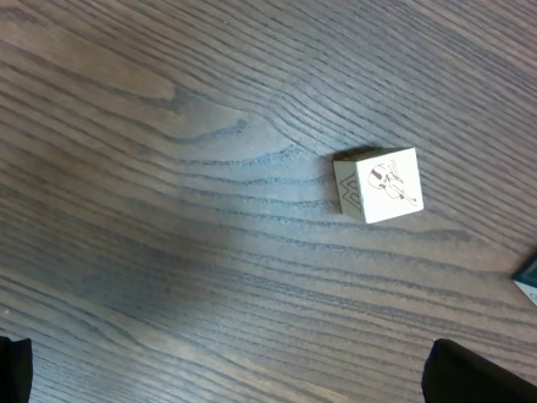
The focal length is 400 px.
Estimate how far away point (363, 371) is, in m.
0.236
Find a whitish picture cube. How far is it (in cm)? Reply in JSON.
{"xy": [380, 185], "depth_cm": 18.8}
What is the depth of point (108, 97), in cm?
19.9
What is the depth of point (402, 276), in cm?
22.9
